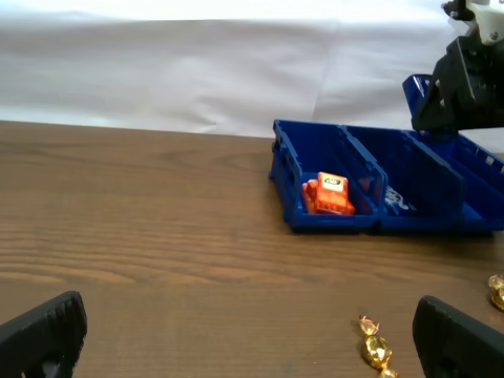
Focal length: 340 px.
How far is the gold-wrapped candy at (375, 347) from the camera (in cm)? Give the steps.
Actual span ≈ 2.1 cm
Endpoints: (362, 351), (388, 344)
Apparent span = sqrt((388 - 362)^2 + (351 - 344)^2) = 27 px
Depth = focal length * actual span / apparent span = 340 * 2.1 / 27 = 26.4 cm
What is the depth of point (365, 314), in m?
0.311
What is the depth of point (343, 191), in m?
0.400
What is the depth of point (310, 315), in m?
0.303
